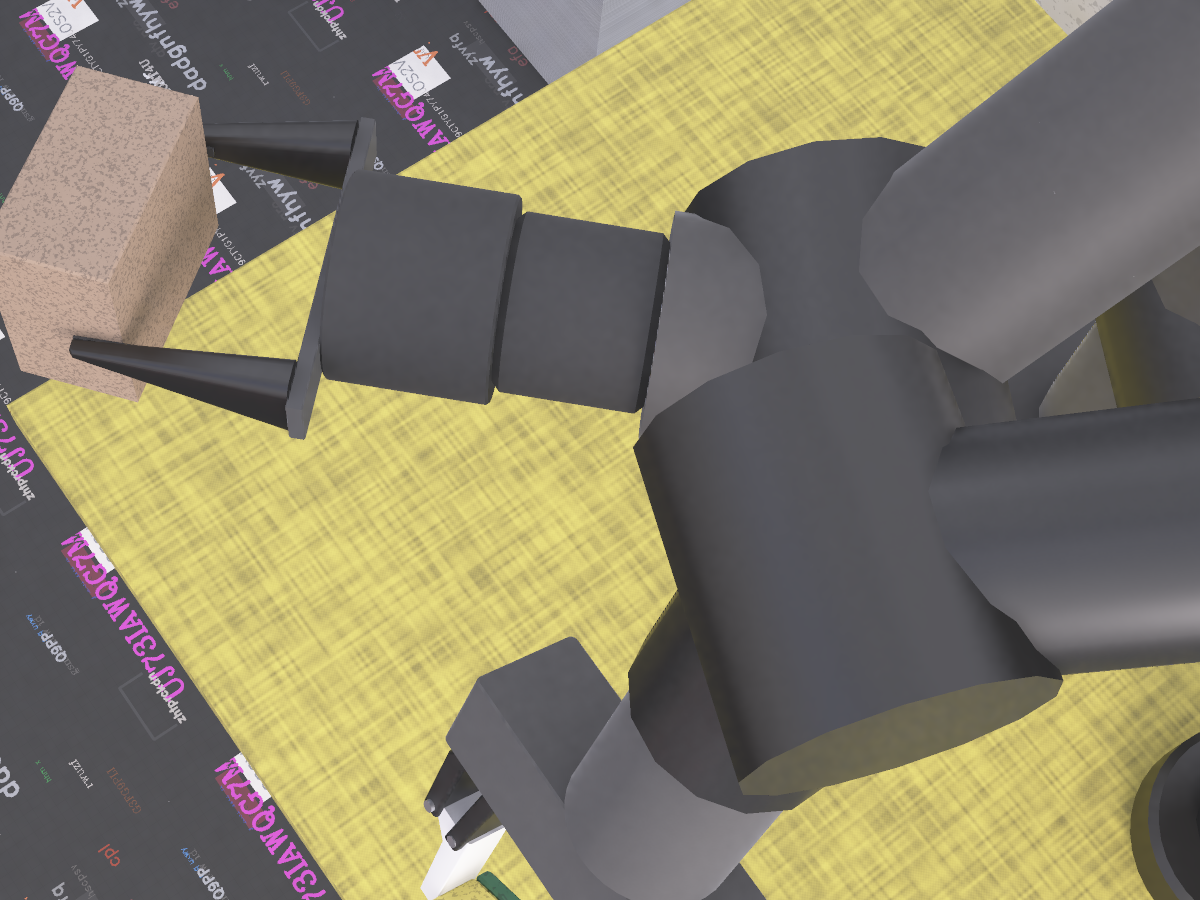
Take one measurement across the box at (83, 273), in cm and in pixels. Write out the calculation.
Physical size ≈ 11.6 cm
Edge pixels: (38, 374), (167, 89)
Apparent size = √((167 - 38)² + (374 - 89)²) = 313 px
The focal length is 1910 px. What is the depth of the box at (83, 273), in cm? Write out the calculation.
Depth = focal length · physical size / apparent size = 1910 · 11.6 / 313 = 70.8 cm
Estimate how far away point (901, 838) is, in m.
0.96
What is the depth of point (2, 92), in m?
2.14
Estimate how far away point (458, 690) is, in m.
0.98
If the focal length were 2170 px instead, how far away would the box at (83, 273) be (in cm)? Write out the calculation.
Depth = focal length · physical size / apparent size = 2170 · 11.6 / 313 = 80.4 cm
